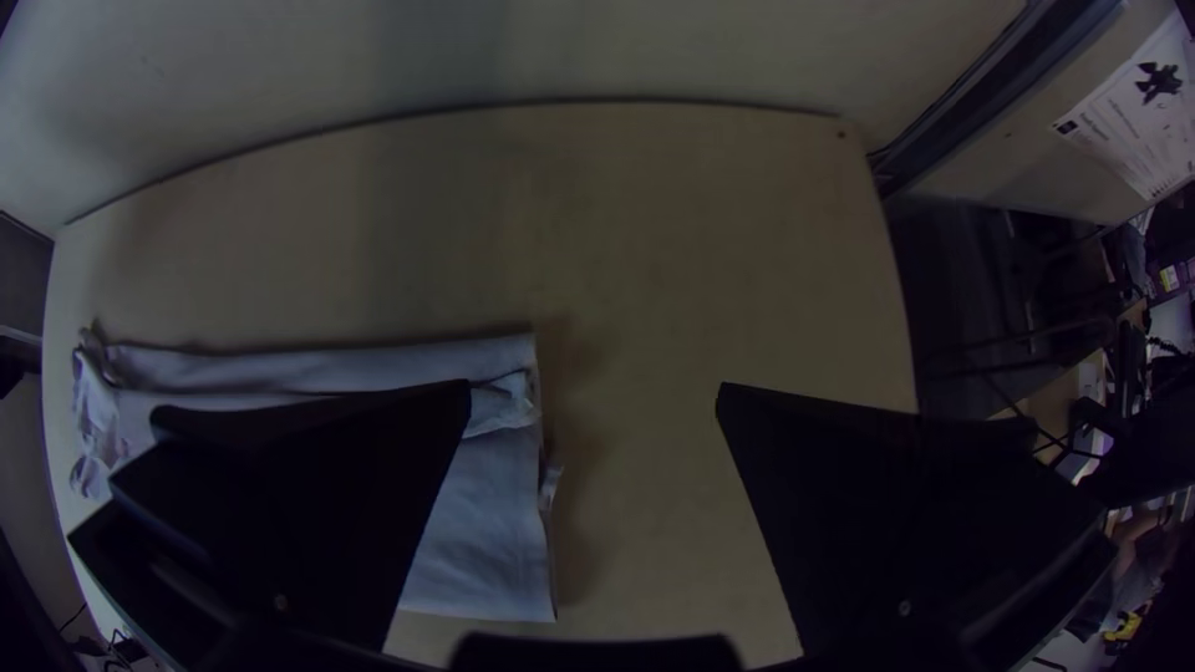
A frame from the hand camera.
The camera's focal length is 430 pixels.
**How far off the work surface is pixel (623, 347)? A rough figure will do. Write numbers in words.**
zero centimetres

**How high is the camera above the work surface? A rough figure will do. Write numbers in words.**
twenty-seven centimetres

